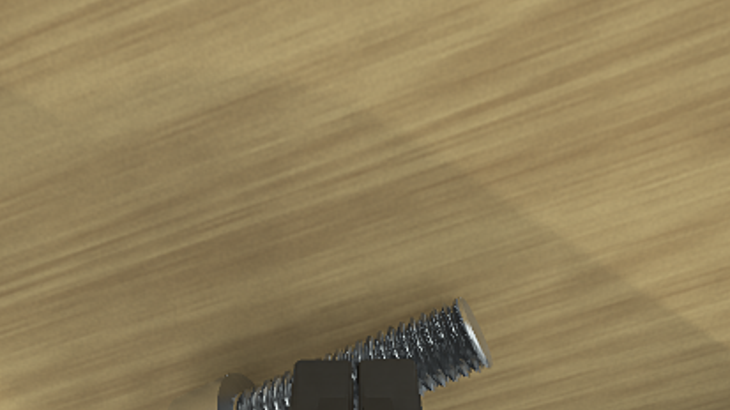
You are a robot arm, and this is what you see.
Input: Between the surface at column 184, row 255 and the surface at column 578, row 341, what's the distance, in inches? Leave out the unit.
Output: 3
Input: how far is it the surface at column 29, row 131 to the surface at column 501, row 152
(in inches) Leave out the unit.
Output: 3
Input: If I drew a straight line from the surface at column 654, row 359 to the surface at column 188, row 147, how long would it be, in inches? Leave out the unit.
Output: 3
